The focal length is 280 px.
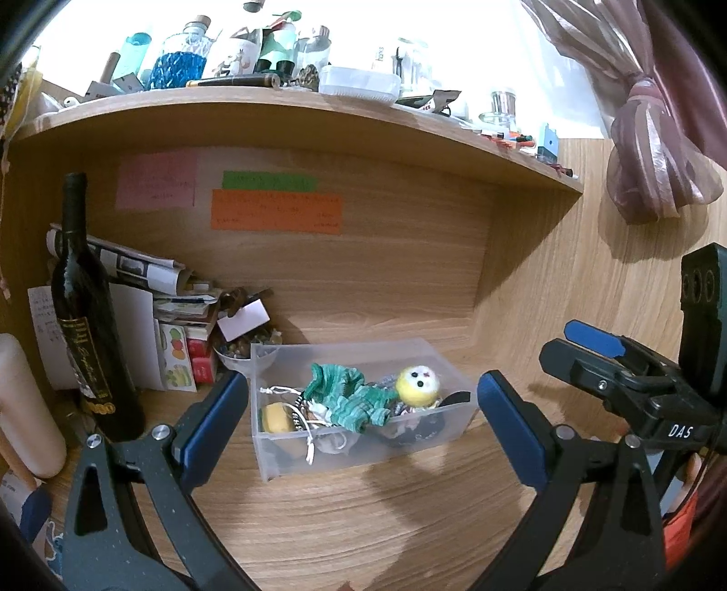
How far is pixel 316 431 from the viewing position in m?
0.220

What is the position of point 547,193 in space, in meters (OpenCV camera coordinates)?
(0.319, -0.173, 0.382)

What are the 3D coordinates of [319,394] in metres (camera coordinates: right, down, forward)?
(-0.042, 0.096, 0.254)

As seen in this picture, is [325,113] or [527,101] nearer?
[325,113]

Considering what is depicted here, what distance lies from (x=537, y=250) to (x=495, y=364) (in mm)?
239

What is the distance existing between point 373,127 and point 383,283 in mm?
306

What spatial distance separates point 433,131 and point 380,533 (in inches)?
14.68

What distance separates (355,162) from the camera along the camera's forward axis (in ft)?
1.344

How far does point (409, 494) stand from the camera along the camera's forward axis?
0.233 metres

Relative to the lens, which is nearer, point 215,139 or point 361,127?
point 361,127

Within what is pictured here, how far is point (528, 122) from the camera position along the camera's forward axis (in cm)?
41.8

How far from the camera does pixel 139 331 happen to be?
257 mm

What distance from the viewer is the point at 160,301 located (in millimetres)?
271

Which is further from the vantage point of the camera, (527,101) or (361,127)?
(527,101)

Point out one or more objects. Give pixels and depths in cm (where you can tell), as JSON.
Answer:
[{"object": "green knitted sock", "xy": [350, 402], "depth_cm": 23.7}, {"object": "dark wine bottle", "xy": [86, 328]}, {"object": "clear plastic bin", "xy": [291, 459]}, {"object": "small bowl", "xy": [240, 364]}]

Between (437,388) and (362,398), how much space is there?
81mm

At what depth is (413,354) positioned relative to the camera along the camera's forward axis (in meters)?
0.428

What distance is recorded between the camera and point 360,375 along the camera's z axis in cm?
28.9
